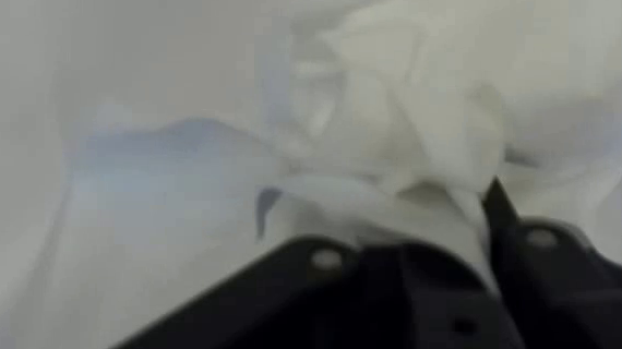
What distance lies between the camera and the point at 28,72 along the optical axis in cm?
17.1

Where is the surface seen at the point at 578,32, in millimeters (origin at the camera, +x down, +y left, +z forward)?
(-25, -47, 141)

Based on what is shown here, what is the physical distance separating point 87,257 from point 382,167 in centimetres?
7.8

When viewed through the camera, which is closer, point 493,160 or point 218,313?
point 218,313

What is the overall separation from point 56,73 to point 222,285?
8.1 centimetres

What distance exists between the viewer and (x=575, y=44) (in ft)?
0.462

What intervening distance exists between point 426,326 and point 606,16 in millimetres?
74

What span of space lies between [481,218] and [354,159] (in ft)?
0.079

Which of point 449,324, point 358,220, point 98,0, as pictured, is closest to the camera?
point 449,324

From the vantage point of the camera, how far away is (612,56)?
0.462 feet

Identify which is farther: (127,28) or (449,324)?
(127,28)

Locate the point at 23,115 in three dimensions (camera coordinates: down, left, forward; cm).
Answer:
(-1.3, 6.3, 17.3)

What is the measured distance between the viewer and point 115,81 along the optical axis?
0.574ft

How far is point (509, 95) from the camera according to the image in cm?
14.0

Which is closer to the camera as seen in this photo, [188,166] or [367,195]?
[367,195]

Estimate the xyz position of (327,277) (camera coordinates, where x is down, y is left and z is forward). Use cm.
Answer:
(1.5, -0.2, 11.6)

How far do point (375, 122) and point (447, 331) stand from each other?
0.049m

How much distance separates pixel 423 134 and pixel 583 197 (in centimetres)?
3.5

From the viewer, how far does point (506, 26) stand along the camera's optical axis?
14.3 centimetres

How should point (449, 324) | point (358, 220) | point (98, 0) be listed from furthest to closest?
point (98, 0)
point (358, 220)
point (449, 324)

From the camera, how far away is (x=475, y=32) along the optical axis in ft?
0.469

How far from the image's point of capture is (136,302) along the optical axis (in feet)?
0.606

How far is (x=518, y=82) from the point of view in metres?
0.140
